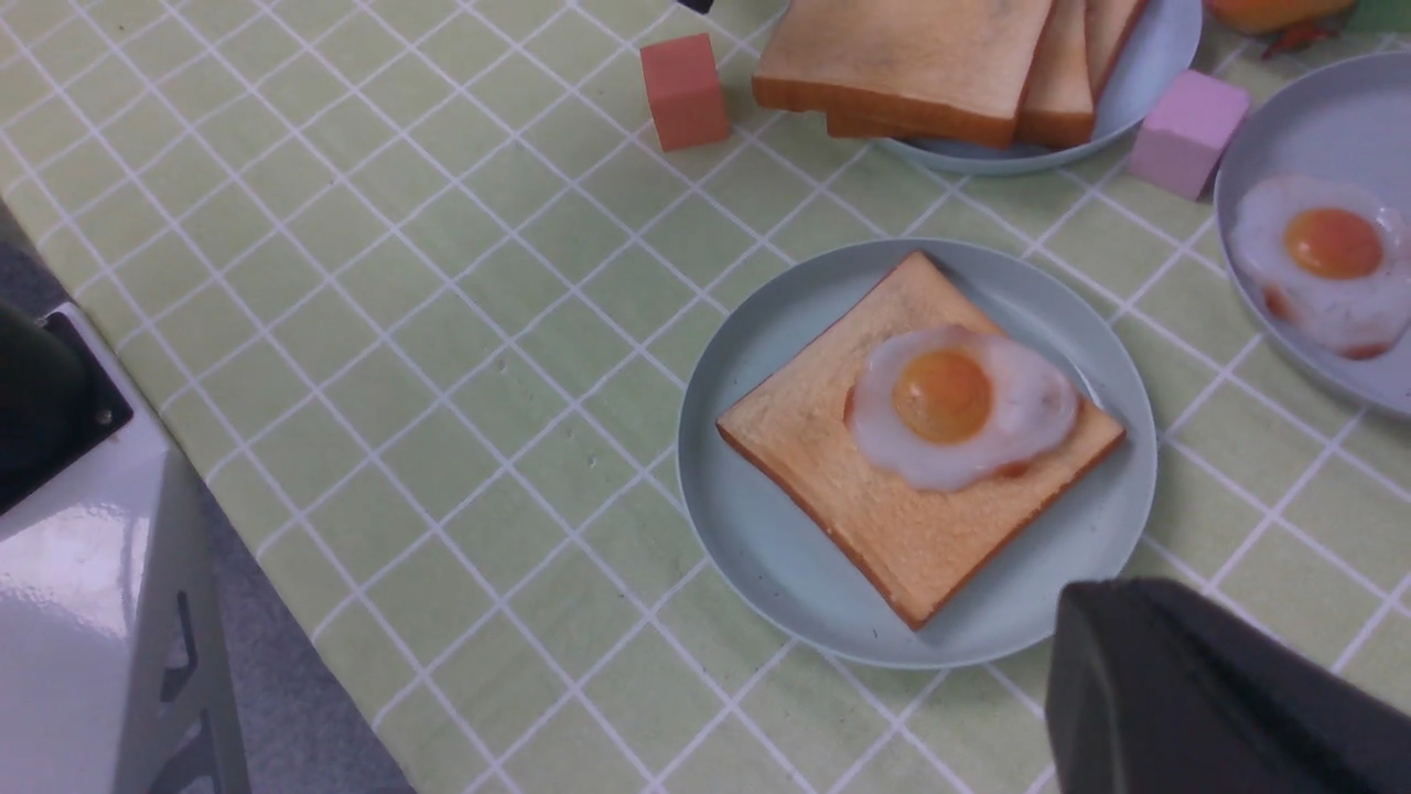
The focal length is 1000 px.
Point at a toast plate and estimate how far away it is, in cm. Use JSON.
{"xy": [790, 575], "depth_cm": 39.5}
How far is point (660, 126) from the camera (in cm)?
48.6
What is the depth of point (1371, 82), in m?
0.447
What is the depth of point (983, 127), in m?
0.420
